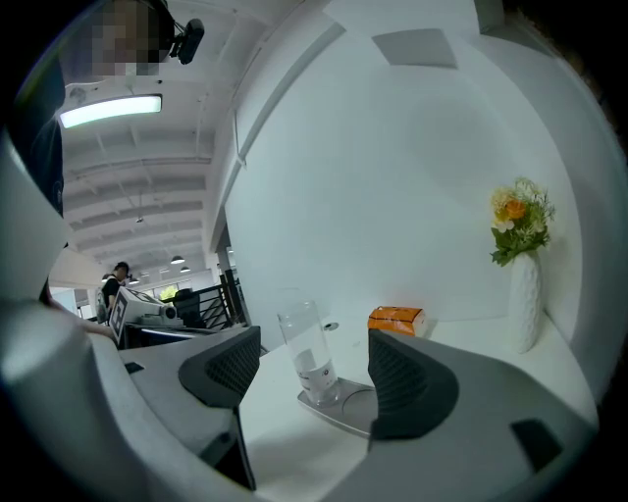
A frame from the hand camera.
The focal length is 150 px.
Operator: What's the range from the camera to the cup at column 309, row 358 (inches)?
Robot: 8.0 in, roughly.
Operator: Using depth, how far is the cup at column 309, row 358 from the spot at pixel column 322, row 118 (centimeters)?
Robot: approx 83.4 cm
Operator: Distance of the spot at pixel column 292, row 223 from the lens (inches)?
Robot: I'd say 31.0 in.
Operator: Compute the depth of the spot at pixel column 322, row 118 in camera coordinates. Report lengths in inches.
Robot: It's roughly 20.8 in from the lens.
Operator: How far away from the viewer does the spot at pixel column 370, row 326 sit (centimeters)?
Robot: Looks like 41.0 cm.
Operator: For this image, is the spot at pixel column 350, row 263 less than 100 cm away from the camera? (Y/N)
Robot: Y
